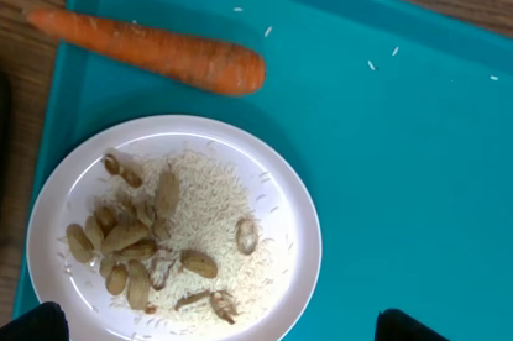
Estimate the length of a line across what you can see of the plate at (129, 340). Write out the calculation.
Actual size ≈ 18.5 cm
Edges: (27, 248), (320, 248)
Size in the image = 320 - 27 = 293 px
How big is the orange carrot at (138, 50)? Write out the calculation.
Actual size ≈ 12.0 cm
Edges: (42, 31), (264, 76)
Size in the image = √((264 - 42)² + (76 - 31)²) = 227 px
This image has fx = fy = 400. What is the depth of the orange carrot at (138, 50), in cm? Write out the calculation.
Depth = focal length × actual size / size in the image = 400 × 12.0 / 227 = 21.1 cm
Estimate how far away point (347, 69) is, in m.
0.250
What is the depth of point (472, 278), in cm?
30.2
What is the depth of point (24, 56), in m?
0.236
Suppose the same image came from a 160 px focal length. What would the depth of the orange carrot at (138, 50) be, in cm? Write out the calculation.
Depth = focal length × actual size / size in the image = 160 × 12.0 / 227 = 8.5 cm
